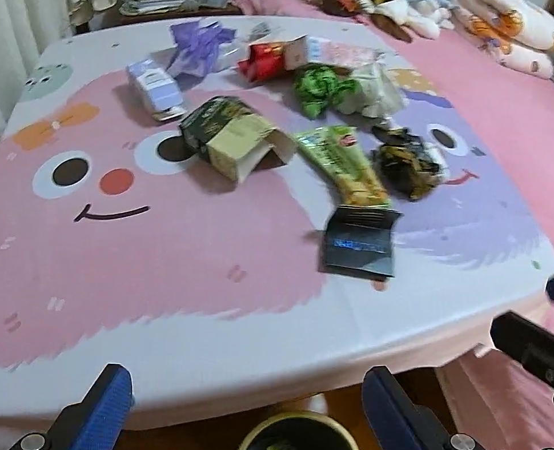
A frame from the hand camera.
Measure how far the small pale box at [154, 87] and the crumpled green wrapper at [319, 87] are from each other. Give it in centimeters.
approx. 18.0 cm
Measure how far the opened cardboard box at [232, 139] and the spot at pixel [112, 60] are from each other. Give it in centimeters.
approx. 32.1 cm
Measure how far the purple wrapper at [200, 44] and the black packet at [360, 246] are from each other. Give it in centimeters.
approx. 30.8 cm
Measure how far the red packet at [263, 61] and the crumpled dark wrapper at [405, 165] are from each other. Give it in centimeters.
approx. 21.3 cm
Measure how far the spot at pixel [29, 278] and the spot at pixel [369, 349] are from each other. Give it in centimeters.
approx. 27.0 cm
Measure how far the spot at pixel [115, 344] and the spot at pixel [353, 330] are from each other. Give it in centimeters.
approx. 16.9 cm
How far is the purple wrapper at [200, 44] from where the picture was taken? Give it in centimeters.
approx. 38.8 cm
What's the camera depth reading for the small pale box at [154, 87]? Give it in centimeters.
approx. 34.4 cm
